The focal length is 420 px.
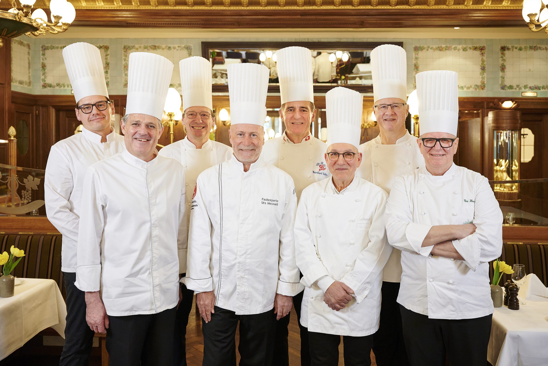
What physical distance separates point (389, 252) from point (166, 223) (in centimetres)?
107

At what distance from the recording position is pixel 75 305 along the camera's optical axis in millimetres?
2010

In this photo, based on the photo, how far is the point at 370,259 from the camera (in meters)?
1.92

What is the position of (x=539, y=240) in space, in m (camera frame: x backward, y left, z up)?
(-3.32, -2.13, -0.46)

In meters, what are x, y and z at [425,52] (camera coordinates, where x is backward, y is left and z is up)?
(-7.26, -2.64, 2.28)

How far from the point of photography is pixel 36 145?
24.6ft

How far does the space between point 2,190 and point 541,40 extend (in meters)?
8.38

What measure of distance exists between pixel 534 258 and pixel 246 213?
2.40 metres

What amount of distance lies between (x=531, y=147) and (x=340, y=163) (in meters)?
7.31

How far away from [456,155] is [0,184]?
23.3ft

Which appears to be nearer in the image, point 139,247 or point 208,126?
point 139,247

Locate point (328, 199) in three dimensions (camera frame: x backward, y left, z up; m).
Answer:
(-2.02, -0.27, -0.08)

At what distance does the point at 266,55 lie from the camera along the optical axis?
7.16m

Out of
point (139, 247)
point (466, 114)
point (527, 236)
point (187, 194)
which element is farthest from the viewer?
point (466, 114)

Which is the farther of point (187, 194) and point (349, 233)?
point (187, 194)

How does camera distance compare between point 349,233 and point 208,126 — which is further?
point 208,126

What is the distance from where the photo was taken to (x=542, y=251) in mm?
3104

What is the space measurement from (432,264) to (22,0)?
386 centimetres

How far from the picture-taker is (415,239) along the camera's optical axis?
1782 millimetres

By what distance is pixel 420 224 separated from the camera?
1810 millimetres

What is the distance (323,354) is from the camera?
198 cm

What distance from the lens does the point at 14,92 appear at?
23.0 feet

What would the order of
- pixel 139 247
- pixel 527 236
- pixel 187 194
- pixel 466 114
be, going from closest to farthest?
pixel 139 247 < pixel 187 194 < pixel 527 236 < pixel 466 114
